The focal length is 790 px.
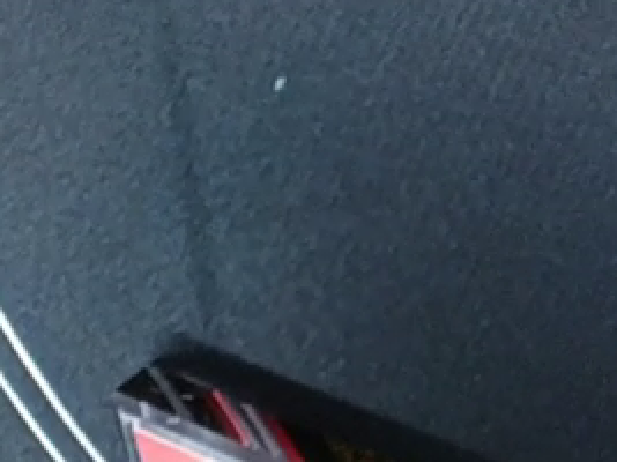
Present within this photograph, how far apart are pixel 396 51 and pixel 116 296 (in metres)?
0.040

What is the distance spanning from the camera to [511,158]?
0.242 ft

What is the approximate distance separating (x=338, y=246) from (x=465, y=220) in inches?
0.51

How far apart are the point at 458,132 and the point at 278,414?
0.036m

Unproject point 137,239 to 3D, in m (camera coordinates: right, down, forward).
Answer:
(-0.019, 0.001, 0.085)

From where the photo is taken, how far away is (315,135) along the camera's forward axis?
0.078m

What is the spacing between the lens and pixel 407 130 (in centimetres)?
7.6

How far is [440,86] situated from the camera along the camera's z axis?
0.244 ft

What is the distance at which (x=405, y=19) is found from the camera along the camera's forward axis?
0.074m

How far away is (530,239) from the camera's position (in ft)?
0.244

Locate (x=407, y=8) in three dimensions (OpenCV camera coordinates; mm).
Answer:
(9, -21, 74)

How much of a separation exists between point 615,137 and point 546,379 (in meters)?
0.025

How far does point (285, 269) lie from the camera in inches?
3.21

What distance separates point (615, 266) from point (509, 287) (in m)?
0.011

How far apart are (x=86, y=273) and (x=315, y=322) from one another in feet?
0.088

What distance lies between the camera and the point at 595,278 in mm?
74

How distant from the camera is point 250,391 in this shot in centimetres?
8.5

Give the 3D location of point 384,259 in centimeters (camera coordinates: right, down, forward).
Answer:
(0.8, 0.3, 7.9)
